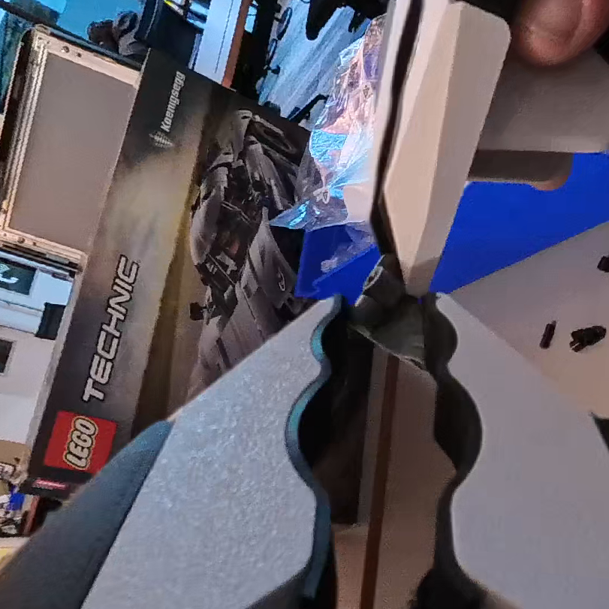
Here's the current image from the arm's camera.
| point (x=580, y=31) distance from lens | 138 mm |
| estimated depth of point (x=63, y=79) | 777 mm |
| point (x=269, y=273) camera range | 561 mm |
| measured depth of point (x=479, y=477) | 79 mm |
